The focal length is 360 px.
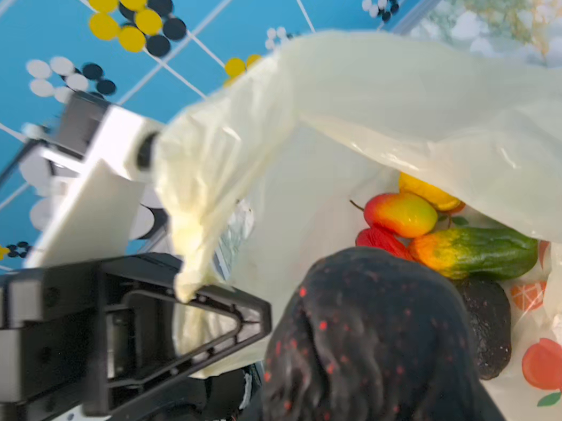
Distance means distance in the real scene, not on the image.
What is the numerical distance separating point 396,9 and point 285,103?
52.5 cm

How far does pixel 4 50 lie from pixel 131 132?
369 mm

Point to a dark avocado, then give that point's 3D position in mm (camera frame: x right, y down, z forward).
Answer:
(489, 325), at (173, 91, 270)

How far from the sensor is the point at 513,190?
0.141 meters

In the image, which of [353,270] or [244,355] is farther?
[244,355]

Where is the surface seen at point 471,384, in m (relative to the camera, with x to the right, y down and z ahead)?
(0.041, 0.035, 0.070)

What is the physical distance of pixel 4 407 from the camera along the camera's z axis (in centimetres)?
16.8

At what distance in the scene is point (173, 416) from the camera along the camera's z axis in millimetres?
357

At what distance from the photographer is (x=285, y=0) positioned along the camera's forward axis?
500 millimetres

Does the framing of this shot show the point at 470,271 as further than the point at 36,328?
Yes

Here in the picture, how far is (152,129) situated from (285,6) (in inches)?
15.74

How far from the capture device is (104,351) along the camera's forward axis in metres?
0.185

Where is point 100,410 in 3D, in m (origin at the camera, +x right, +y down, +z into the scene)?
(-0.077, 0.083, 0.185)

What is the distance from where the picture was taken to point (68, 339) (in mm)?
182

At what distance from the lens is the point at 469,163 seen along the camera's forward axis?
0.477ft

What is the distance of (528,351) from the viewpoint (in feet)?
0.880

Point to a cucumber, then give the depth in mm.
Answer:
(475,251), 299 mm

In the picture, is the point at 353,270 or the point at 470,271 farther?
the point at 470,271

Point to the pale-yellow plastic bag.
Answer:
(542, 153)
